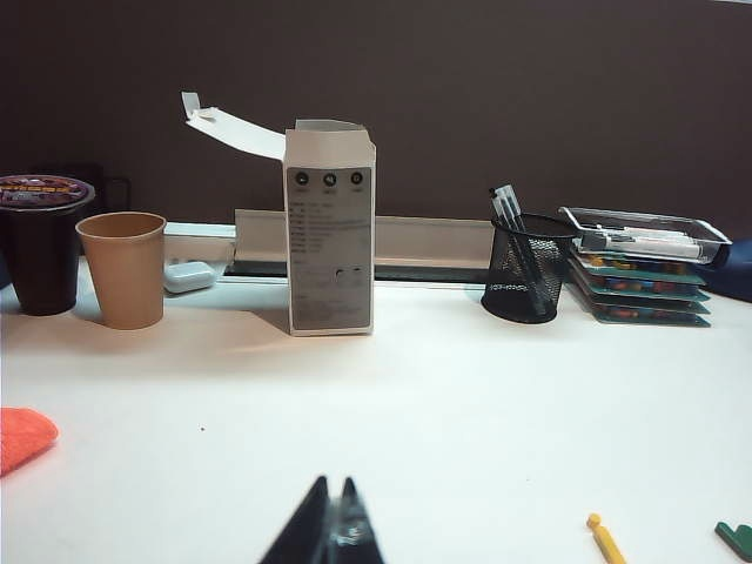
### How far does the hand need to go straight ahead to be even with the orange cloth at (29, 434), in centimeters? Use a full sentence.
The axial distance from the jaws to the orange cloth is 18.4 cm.

### Gripper needs to go left or right to reach the orange cloth? Use a full sentence.
Compared with the jaws, the orange cloth is off to the left.

